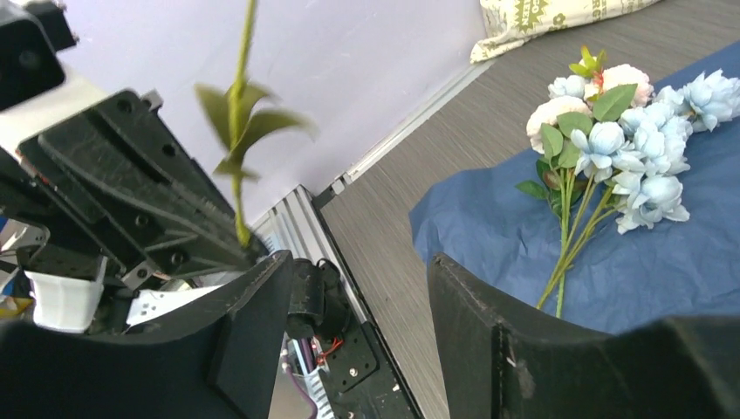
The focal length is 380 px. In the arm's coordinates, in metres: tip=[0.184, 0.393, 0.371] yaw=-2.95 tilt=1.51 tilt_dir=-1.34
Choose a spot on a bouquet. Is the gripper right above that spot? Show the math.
Bouquet: pixel (610, 131)
Where the gripper would land: (529, 399)
Gap right in the image ≈ 0.158 m
Gap up in the image ≈ 0.234 m
Image right, in the arm's axes = (cos(yaw), sin(yaw)) = (cos(-2.95), sin(-2.95)) = (-0.982, -0.190)
Image up, in the arm's axes = (-sin(yaw), cos(yaw)) = (0.190, -0.982)
Move = gap right × image right + gap up × image up = 0.158 × (-0.982, -0.190) + 0.234 × (0.190, -0.982) = (-0.111, -0.260) m
New position = tip + move = (0.184, 0.393) + (-0.111, -0.260) = (0.073, 0.133) m
Distance to move = √((-0.111)² + (-0.260)²) = 0.283 m
Lined up (within 0.02 m)? 0.283 ≥ 0.02, so no
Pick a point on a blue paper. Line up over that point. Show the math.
Blue paper: pixel (659, 272)
Where the gripper would land: (529, 399)
Gap right in the image ≈ 0.156 m
Gap up in the image ≈ 0.104 m
Image right, in the arm's axes = (cos(yaw), sin(yaw)) = (cos(-2.95), sin(-2.95)) = (-0.982, -0.190)
Image up, in the arm's axes = (-sin(yaw), cos(yaw)) = (0.190, -0.982)
Move = gap right × image right + gap up × image up = 0.156 × (-0.982, -0.190) + 0.104 × (0.190, -0.982) = (-0.133, -0.132) m
New position = tip + move = (0.184, 0.393) + (-0.133, -0.132) = (0.051, 0.261) m
Distance to move = √((-0.133)² + (-0.132)²) = 0.187 m
Lined up already (within 0.02 m)? 0.187 ≥ 0.02, so no
